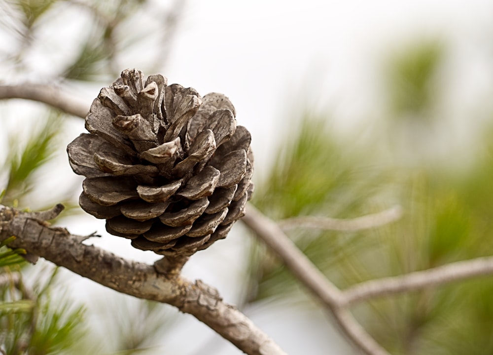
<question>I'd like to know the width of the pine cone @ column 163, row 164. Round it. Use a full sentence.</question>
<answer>The breadth of the pine cone @ column 163, row 164 is about 6 cm.</answer>
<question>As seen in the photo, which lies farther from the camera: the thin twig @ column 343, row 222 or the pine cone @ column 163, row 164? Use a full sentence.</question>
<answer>Of the thin twig @ column 343, row 222 and the pine cone @ column 163, row 164, the one sitting further away is the thin twig.</answer>
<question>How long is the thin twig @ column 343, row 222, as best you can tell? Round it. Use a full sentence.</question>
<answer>The true length of the thin twig @ column 343, row 222, not its pixel size, is 7 cm.</answer>
